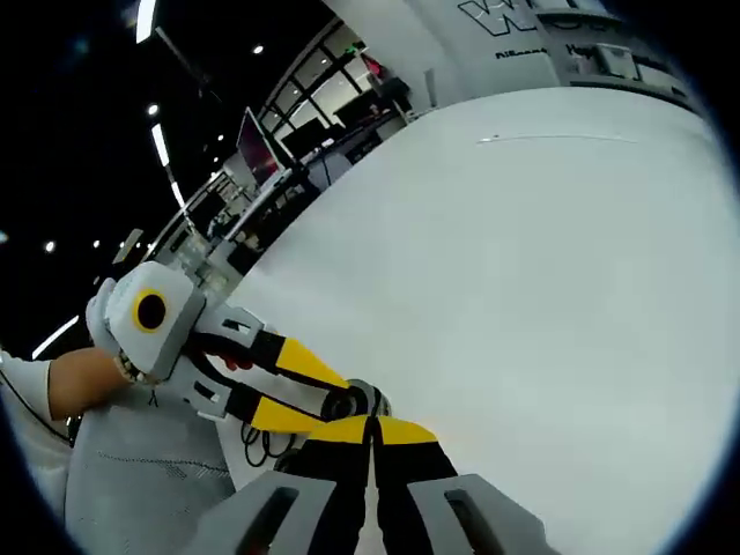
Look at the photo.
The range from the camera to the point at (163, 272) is 0.12 m.
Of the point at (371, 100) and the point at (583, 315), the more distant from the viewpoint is the point at (371, 100).
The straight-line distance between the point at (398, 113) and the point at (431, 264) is 2.44 m.
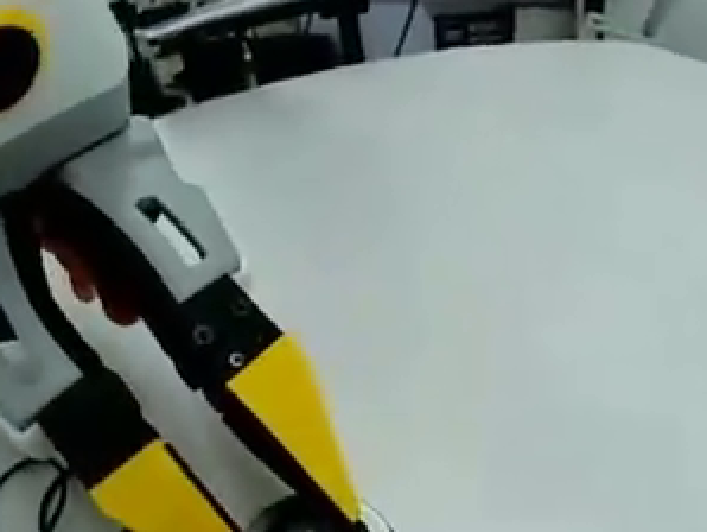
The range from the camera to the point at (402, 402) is 0.17 m.
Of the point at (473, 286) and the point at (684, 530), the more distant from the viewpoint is the point at (473, 286).
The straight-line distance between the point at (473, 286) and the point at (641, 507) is 0.12 m.
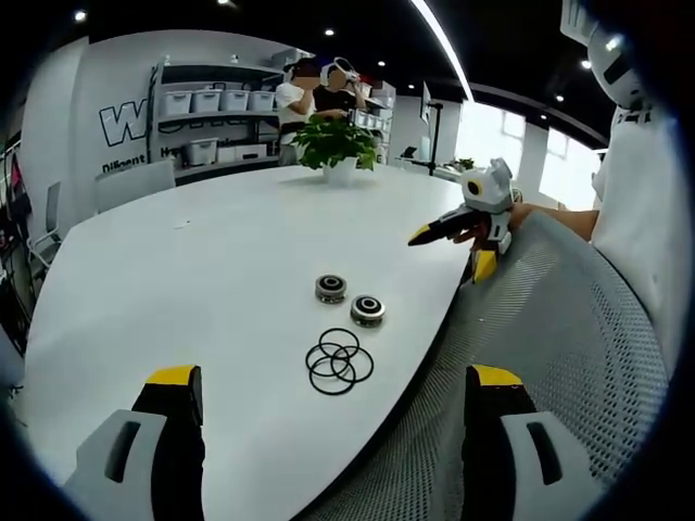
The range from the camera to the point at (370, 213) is 0.65 m.
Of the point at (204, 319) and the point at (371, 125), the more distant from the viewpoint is the point at (371, 125).
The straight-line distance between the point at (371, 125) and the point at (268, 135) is 2.09 m.
